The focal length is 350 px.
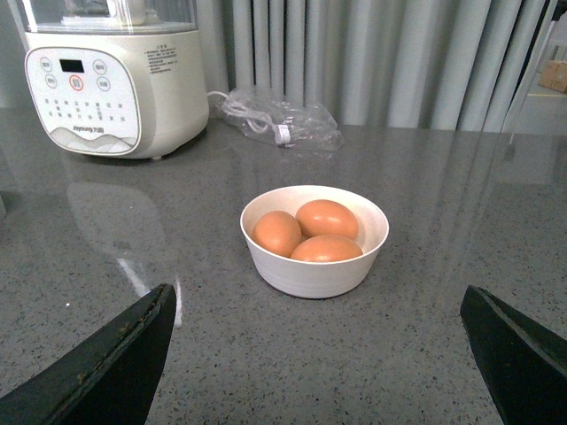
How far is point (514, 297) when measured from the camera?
27.9 cm

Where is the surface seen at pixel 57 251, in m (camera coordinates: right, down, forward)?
(-0.210, 0.032, 0.323)

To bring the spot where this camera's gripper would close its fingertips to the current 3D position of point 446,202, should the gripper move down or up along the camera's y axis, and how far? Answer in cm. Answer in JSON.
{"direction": "up", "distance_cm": 4.0}

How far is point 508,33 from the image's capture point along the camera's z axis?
0.56 m

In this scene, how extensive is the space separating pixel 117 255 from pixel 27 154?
0.34m

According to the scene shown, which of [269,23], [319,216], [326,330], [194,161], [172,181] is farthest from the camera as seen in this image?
[269,23]

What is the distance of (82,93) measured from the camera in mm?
432

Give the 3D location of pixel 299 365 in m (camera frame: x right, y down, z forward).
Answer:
(0.009, 0.094, 0.224)

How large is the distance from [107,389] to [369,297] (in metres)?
0.23

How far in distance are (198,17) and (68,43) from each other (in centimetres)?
27.1

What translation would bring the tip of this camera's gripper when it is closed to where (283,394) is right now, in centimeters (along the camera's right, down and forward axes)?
(-0.8, 8.2, 10.7)

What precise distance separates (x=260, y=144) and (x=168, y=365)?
40.9cm

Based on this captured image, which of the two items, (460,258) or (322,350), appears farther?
(460,258)

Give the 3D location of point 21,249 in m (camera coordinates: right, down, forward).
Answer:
(-0.245, 0.030, 0.326)

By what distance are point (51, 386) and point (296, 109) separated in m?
0.56

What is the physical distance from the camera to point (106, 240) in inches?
13.34

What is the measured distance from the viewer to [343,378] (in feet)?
0.71

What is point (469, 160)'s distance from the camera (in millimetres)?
531

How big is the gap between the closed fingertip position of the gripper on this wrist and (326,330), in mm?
160

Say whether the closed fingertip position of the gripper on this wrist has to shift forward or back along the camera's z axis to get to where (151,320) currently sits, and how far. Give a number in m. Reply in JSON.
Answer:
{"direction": "back", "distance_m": 0.017}

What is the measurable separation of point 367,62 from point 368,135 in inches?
5.12

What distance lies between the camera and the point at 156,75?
43.9 centimetres

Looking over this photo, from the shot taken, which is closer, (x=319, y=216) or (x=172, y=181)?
(x=319, y=216)

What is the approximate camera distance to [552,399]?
71mm

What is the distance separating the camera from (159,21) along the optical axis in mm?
496

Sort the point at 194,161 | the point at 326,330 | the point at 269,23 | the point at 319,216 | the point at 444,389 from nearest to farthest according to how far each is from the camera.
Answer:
the point at 444,389
the point at 326,330
the point at 319,216
the point at 194,161
the point at 269,23

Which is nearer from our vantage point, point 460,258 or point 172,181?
point 460,258
